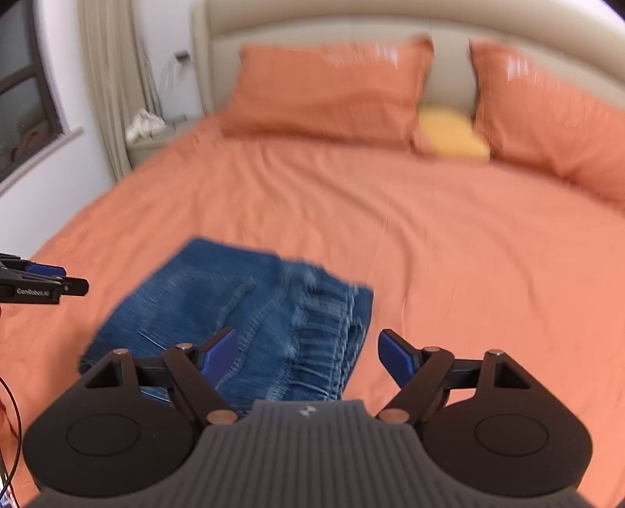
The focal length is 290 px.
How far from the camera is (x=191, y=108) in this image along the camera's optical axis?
1.293 meters

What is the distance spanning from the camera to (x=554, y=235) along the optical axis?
1.415 feet

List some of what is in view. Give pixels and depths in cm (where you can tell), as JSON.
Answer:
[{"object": "window", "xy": [24, 113]}, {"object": "pants", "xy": [242, 309], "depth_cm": 33.1}]

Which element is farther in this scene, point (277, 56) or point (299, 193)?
point (277, 56)

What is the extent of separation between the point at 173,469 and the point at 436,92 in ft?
3.359

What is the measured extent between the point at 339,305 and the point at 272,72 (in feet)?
2.680

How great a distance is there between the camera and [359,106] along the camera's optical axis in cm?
68.3

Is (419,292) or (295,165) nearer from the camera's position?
(419,292)

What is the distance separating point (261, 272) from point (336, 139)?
538mm

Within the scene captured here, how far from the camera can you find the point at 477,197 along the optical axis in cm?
53.0

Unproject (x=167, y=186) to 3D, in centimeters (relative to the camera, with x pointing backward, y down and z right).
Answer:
(-67.1, -20.7, -37.3)

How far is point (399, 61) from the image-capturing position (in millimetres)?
635

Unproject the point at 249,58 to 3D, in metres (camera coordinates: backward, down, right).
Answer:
(-0.825, -0.737, -0.218)

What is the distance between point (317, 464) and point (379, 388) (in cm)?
27.8

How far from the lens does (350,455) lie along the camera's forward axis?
46 millimetres

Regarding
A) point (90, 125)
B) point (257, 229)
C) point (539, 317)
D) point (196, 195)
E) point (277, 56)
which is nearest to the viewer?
point (539, 317)

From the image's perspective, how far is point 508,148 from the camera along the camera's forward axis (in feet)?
2.024

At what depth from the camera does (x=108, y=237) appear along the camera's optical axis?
52.8cm
